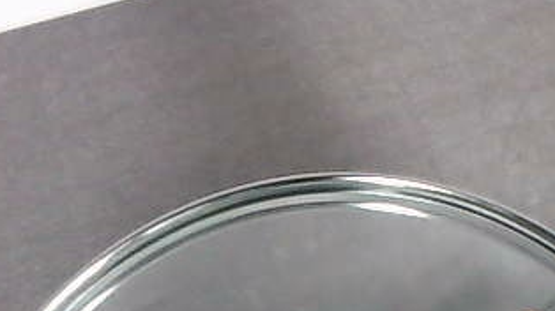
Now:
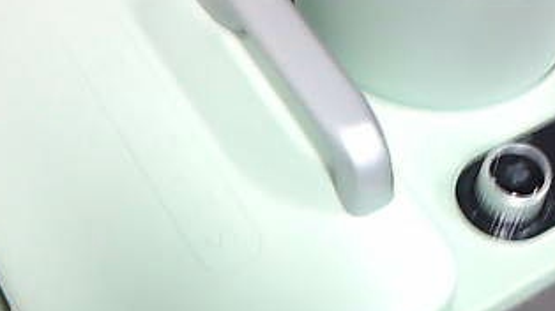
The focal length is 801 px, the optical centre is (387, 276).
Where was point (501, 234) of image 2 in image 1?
out of view
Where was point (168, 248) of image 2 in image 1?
out of view
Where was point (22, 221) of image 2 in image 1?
out of view
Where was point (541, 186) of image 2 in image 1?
out of view
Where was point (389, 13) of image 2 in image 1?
out of view
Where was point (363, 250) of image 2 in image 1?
out of view
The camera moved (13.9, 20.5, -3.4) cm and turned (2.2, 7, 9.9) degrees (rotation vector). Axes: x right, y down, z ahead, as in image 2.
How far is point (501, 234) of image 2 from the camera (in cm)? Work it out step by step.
In image 1: out of view, so can't triangulate
Depth ≈ 37.3 cm
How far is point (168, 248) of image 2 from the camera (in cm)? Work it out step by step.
In image 1: out of view, so can't triangulate
Depth ≈ 32.4 cm
